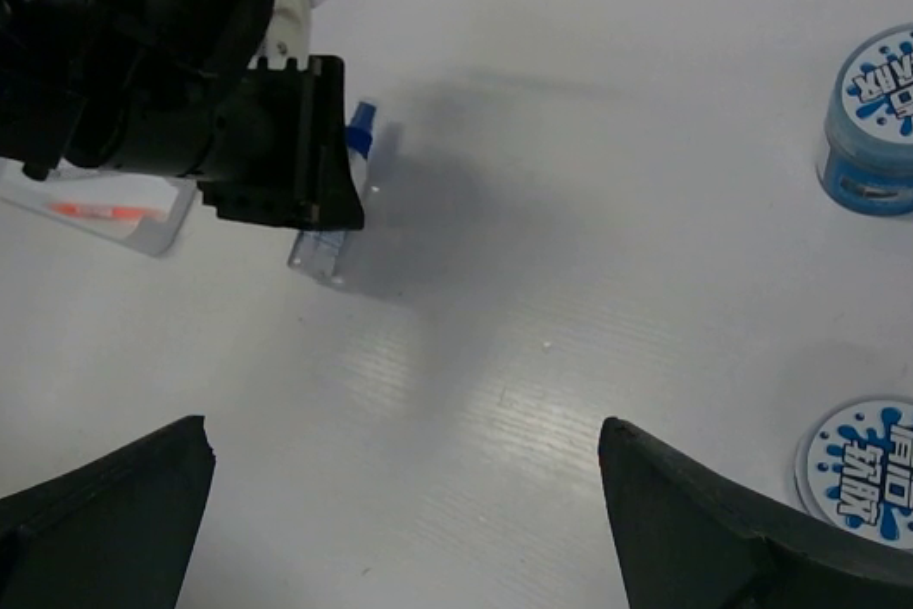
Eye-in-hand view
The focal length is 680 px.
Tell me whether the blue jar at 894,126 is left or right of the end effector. right
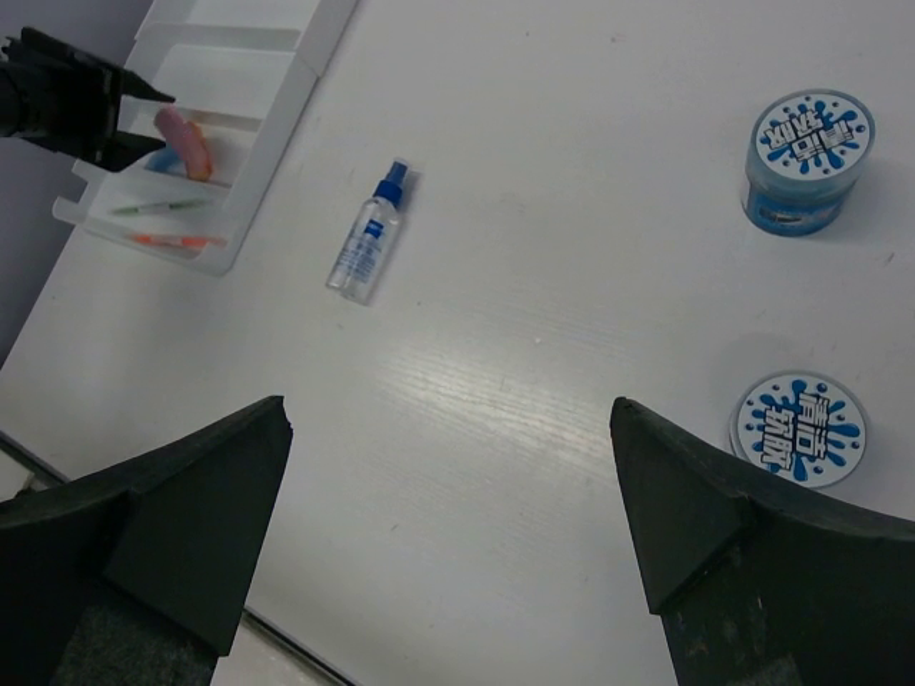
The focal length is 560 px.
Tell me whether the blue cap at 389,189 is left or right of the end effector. left
